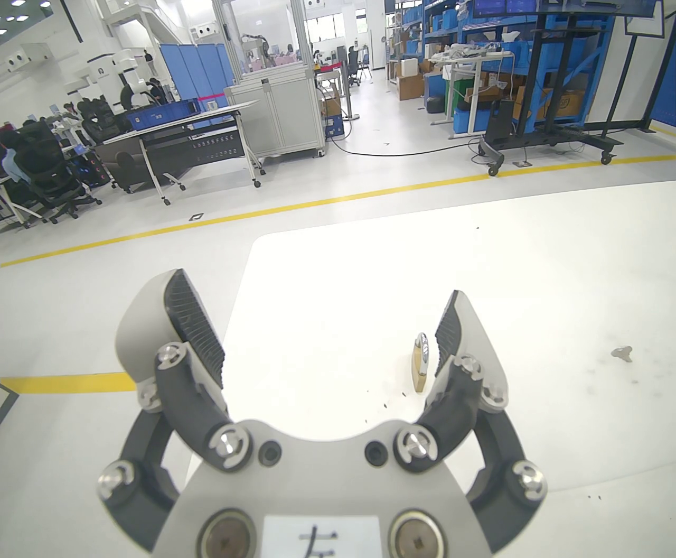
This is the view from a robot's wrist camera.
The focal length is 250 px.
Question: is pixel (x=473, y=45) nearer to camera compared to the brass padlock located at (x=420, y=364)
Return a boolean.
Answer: False

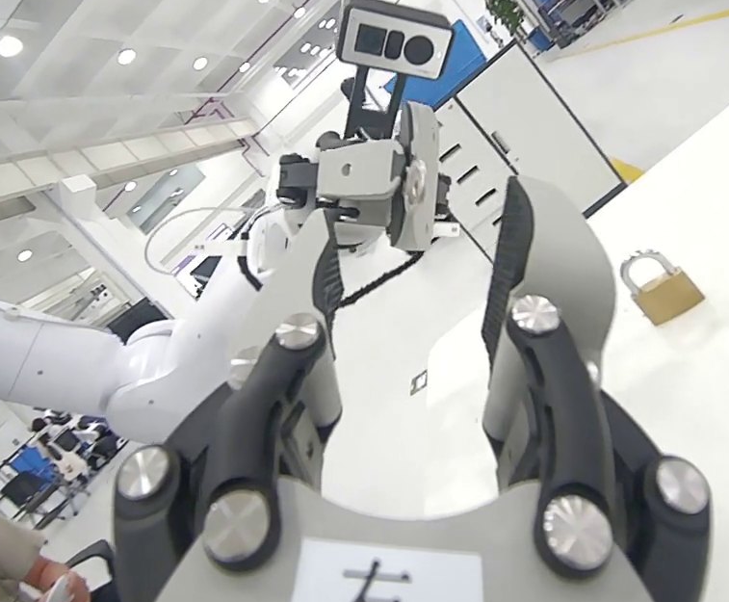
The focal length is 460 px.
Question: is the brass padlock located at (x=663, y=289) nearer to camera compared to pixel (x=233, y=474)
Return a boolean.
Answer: False

